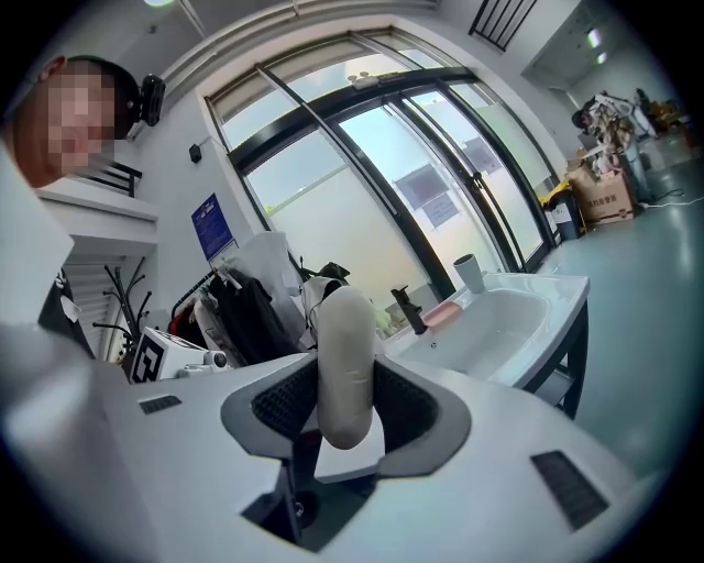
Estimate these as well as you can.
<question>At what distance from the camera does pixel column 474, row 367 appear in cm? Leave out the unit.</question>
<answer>37.3</answer>
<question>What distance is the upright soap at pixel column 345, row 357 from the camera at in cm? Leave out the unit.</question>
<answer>8.0</answer>
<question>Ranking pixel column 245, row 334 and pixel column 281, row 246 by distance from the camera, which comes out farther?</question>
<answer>pixel column 281, row 246</answer>
